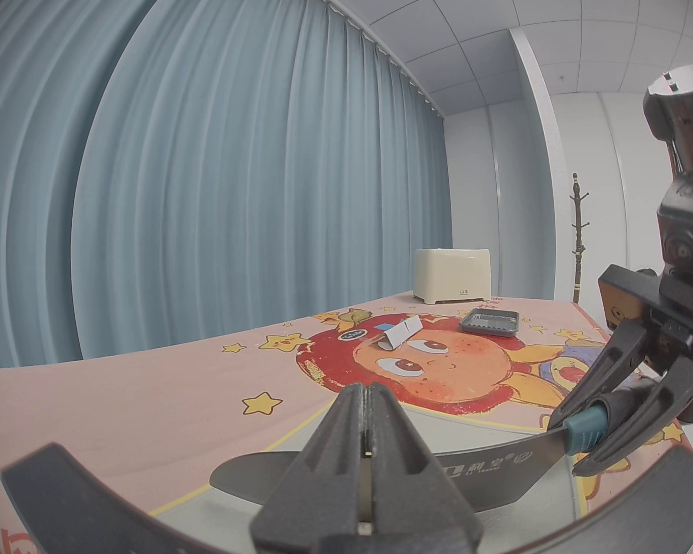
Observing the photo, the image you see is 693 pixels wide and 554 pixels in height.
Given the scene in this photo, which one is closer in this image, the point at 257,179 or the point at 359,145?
the point at 257,179

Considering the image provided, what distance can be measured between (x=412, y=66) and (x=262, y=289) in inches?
100.09

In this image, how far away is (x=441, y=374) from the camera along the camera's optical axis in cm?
23.5

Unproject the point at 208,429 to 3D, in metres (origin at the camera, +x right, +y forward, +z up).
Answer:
(-0.112, 0.145, -0.122)

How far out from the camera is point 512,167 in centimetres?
202.7

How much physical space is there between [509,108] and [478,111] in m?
0.398

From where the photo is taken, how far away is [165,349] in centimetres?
28.7

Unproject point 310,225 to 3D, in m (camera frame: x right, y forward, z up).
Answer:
(-0.181, 1.113, 0.260)

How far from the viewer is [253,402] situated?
0.189 metres

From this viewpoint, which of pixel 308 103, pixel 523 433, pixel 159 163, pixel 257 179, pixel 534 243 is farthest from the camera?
pixel 534 243

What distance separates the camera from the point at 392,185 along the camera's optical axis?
5.290 feet

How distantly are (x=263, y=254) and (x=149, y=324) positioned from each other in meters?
0.519

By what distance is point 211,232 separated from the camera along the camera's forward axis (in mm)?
779

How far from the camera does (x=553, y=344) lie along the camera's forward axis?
0.866ft

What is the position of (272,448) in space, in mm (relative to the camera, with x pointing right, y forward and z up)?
(-54, 134, -122)

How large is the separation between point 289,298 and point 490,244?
92.48 inches

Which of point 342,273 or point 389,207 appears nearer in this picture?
point 342,273

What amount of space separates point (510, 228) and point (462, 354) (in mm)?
2565

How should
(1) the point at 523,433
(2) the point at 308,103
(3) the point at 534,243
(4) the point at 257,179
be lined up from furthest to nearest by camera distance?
1. (3) the point at 534,243
2. (2) the point at 308,103
3. (4) the point at 257,179
4. (1) the point at 523,433

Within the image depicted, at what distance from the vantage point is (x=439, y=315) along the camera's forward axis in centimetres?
49.8

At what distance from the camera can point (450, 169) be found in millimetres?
2549

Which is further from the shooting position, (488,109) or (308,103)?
(488,109)

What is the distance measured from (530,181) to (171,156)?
299.8cm
